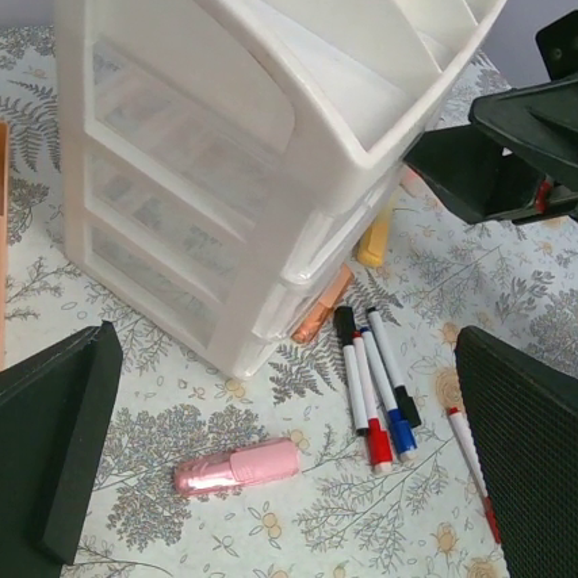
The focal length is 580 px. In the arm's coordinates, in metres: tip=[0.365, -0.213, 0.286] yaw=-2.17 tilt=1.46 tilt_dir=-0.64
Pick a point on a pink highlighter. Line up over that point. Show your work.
Pink highlighter: pixel (259, 463)
Where the gripper would land: (137, 514)
Offset right in the image: about 0.075 m
Offset up in the image: about 0.034 m
Image right, in the arm's axes = (cos(yaw), sin(yaw)) = (cos(-2.17), sin(-2.17)) = (-0.564, -0.826)
Image up, in the arm's axes = (-sin(yaw), cos(yaw)) = (0.826, -0.564)
Move = offset right * image right + offset up * image up = 0.075 * (-0.564, -0.826) + 0.034 * (0.826, -0.564) = (-0.014, -0.081) m
Target = tip + move = (0.365, -0.213) + (-0.014, -0.081) = (0.351, -0.294) m
Distance to move = sqrt((-0.014)^2 + (-0.081)^2) = 0.082 m
Lined up before the move (within 0.02 m)? 0.082 >= 0.02, so no
